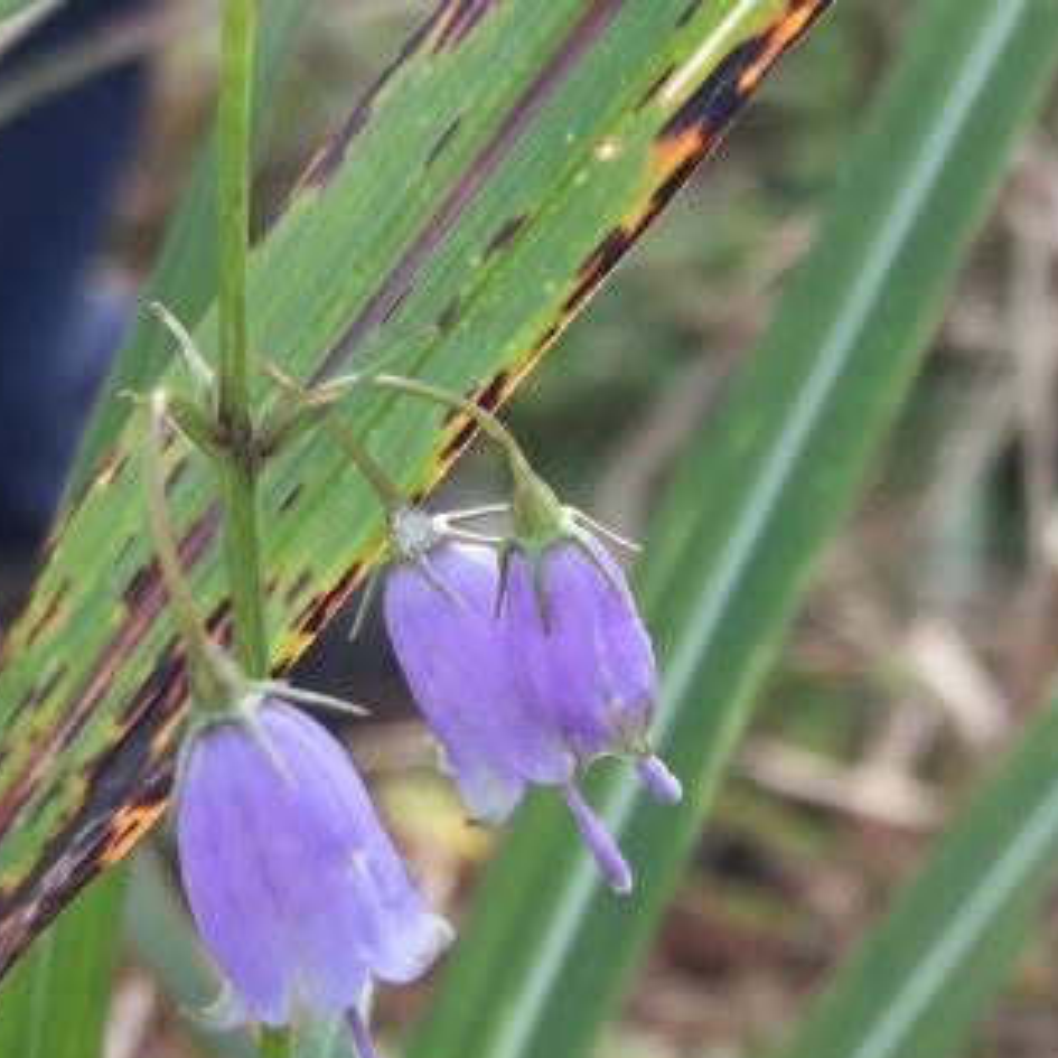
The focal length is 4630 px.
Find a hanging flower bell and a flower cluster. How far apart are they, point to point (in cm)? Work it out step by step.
Hanging flower bell: at (297, 881), depth ≈ 20.1 cm
Flower cluster: at (492, 720), depth ≈ 20.9 cm
Difference across the image ≈ 1.1 cm
Depth difference = 20.9 − 20.1 = 0.8 cm
Straight-line distance = √(difference across the image² + depth difference²) = √(1.1² + 0.8²) = 1.4 cm
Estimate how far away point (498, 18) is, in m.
0.232
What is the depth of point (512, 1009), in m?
0.293
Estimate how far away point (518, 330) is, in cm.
22.6
